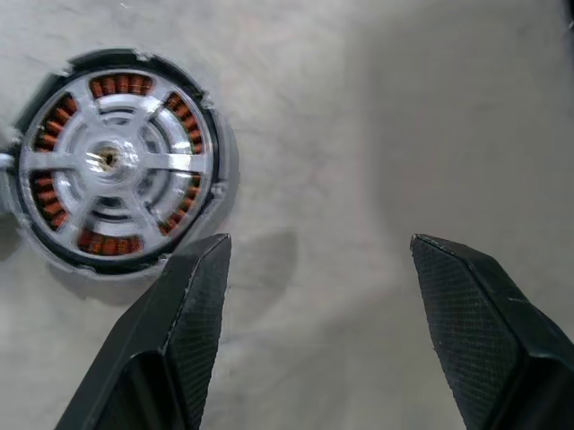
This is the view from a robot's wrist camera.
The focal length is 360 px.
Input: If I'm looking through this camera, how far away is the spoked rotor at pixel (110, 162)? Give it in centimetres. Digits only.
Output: 12.5
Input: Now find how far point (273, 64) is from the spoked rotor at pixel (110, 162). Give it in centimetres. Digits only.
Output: 7.3
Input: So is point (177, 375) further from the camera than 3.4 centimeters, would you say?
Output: Yes.
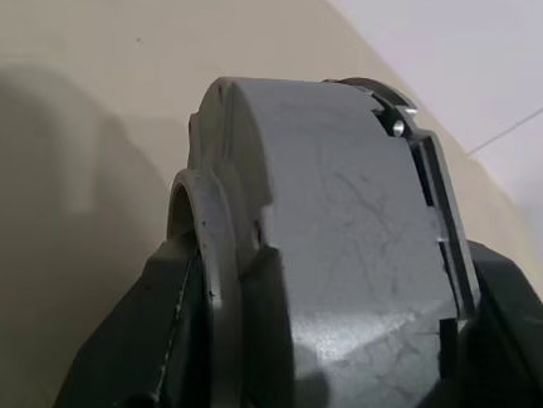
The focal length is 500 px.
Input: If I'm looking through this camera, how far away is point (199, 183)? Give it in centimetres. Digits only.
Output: 8.6
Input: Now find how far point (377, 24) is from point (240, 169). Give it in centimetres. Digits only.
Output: 50.4
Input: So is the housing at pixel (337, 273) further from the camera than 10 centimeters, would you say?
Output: No.
